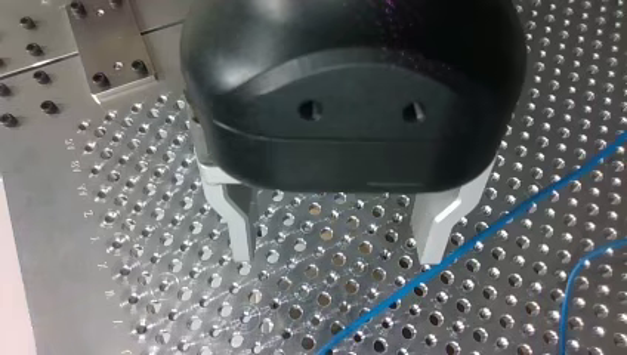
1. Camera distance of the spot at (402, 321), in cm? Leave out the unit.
28.7
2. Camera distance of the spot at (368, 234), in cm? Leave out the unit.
30.5
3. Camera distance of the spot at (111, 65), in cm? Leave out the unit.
34.5
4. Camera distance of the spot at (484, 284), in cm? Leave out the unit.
29.4
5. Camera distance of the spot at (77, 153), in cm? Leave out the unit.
32.5
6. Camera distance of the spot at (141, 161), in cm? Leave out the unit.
32.3
